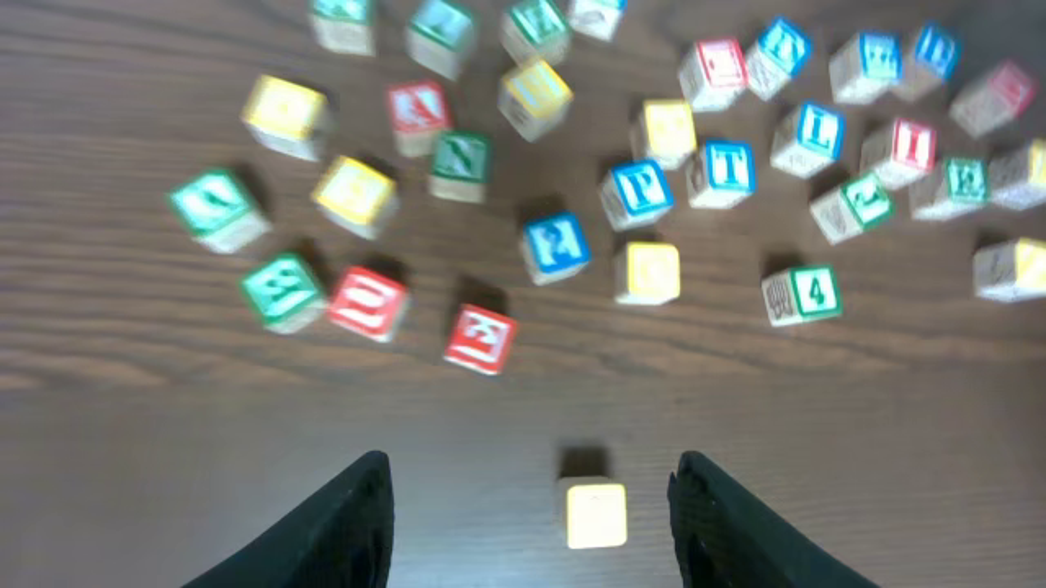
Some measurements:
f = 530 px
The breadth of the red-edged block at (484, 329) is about 3.1 cm.
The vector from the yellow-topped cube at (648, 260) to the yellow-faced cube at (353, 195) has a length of 16.7 cm.
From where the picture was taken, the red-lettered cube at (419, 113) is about 30.1 cm away.
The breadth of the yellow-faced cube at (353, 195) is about 4.1 cm.
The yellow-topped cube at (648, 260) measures 3.4 cm across.
